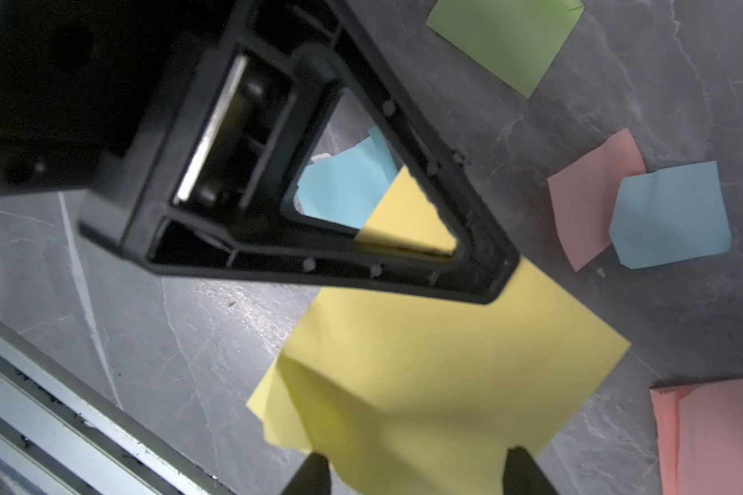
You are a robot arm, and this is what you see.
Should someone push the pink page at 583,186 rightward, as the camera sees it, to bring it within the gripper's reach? no
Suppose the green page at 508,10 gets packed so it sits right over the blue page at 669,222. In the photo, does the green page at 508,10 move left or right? right
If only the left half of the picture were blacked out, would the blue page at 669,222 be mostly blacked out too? no
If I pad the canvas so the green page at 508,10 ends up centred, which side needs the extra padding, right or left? right
